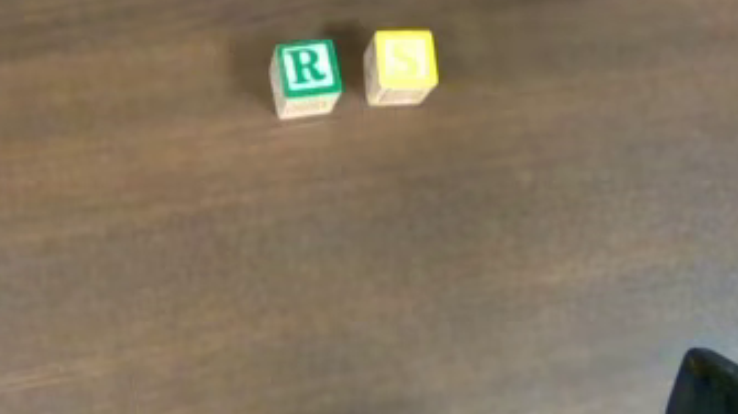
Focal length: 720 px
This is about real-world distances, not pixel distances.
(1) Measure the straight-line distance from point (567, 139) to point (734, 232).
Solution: 0.105 m
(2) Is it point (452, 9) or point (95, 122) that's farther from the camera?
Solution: Point (452, 9)
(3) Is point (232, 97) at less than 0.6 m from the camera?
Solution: Yep
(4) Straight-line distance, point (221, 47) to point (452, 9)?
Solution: 0.135 m
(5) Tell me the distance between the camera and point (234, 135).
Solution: 0.371 m
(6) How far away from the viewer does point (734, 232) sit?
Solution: 0.425 m
